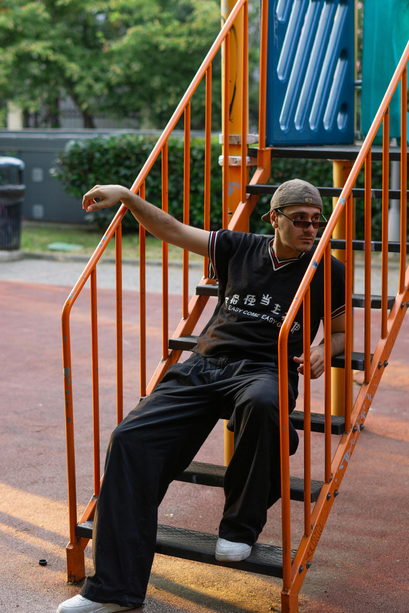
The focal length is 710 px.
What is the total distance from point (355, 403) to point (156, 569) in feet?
3.76

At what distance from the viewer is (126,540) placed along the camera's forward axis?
2.61 m

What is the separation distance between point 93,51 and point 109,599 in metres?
23.2

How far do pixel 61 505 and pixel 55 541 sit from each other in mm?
382

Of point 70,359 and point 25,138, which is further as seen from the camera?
point 25,138

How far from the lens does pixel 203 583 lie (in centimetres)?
302

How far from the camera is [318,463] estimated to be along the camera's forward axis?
14.0 ft

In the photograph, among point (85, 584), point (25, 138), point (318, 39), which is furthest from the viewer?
point (25, 138)

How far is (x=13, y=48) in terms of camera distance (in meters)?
21.7

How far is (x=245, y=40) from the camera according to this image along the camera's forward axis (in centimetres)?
396

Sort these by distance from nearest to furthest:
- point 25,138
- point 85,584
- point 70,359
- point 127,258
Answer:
point 85,584, point 70,359, point 127,258, point 25,138

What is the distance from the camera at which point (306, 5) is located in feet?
15.1

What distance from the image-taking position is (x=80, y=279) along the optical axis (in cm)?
287

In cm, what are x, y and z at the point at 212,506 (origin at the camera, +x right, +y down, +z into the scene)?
(4, 106, 375)

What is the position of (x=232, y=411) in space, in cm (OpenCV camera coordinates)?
(11, 43, 291)

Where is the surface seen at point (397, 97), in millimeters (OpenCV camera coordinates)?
(1342, -1457, 4910)

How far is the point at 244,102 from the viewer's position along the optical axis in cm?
396

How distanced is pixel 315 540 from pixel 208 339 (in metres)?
0.96

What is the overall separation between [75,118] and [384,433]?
90.7 feet

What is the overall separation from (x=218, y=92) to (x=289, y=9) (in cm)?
1913

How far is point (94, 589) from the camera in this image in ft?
8.42

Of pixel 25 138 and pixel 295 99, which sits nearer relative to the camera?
pixel 295 99

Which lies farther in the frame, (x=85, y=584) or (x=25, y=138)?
(x=25, y=138)
